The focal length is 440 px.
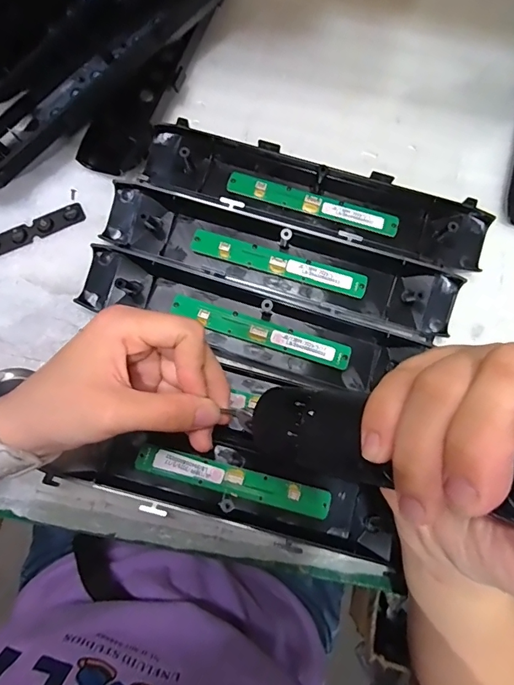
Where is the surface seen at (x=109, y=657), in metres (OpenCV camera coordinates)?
(-0.091, 0.194, 0.268)

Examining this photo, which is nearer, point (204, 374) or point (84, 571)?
point (204, 374)

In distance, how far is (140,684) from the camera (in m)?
0.258

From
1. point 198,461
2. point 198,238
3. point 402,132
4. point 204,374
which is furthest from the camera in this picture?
point 402,132

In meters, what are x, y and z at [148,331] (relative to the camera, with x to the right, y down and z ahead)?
(-0.058, -0.006, 0.234)

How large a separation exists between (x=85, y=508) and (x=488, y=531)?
0.268m

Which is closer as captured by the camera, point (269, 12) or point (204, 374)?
point (204, 374)

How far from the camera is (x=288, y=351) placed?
0.326 metres

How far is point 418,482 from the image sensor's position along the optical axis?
5.23 inches

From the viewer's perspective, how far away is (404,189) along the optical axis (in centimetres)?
34.5

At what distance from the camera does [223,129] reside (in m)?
0.371

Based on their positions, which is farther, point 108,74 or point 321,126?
point 321,126

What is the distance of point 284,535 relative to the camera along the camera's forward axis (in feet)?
1.029

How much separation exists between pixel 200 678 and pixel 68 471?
15.5 cm

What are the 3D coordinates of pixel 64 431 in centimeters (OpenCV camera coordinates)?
(-9.8, 4.5, 22.1)

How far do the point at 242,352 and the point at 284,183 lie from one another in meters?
0.141

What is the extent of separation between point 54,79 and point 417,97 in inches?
11.95

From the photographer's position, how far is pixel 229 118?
37.3 centimetres

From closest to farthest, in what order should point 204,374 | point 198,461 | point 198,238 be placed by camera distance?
1. point 204,374
2. point 198,461
3. point 198,238

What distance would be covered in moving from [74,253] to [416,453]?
300 mm

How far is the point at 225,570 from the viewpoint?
418 millimetres

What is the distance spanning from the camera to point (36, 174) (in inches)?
13.96

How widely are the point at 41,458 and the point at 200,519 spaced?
12.2 cm
